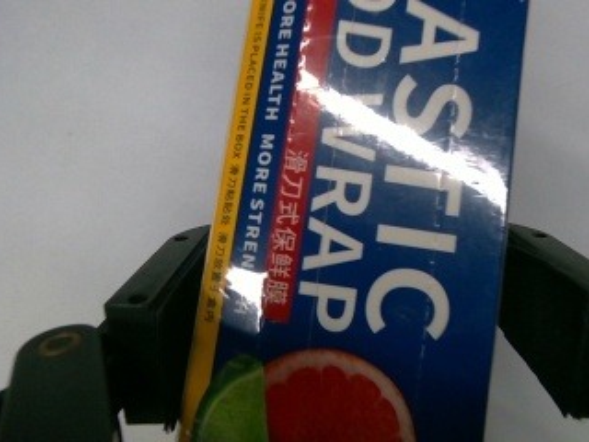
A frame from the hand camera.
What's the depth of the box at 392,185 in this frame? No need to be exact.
3 inches
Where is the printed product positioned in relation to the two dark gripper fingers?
Between the two fingers
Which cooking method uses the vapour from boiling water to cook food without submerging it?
Steaming
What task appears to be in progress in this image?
A gripper appears to be grasping or positioning itself around a box of plastic food wrap.
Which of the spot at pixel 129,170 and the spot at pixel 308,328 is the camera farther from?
the spot at pixel 129,170
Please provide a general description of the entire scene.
A blue box of plastic food wrap, with a yellow edge, a red strip and pictures of citrus fruit, lies between two black gripper fingers. The background is a plain, pale surface. Bright light reflects off the glossy packaging.
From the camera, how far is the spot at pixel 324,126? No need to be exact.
3 inches
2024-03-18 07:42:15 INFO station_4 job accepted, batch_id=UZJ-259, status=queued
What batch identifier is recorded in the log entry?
UZJ-259
